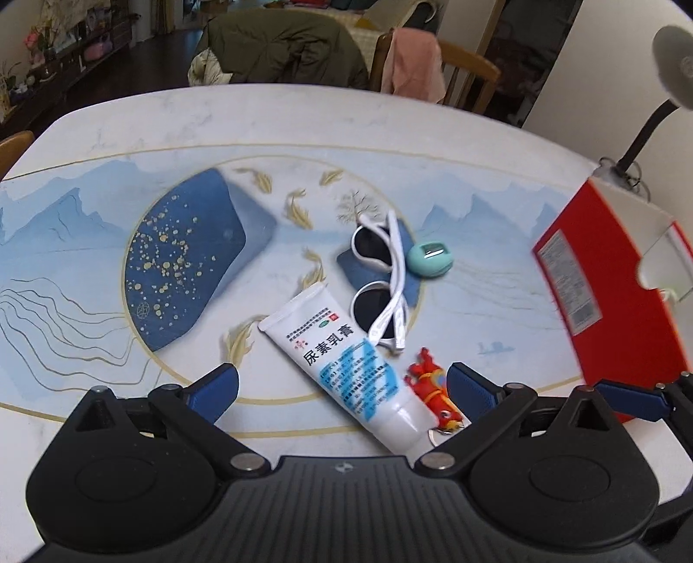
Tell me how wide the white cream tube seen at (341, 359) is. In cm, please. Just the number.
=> 4.0
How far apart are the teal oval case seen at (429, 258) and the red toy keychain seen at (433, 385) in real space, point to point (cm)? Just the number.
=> 10.1
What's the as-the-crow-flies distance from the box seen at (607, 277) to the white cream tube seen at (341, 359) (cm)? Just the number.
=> 23.4
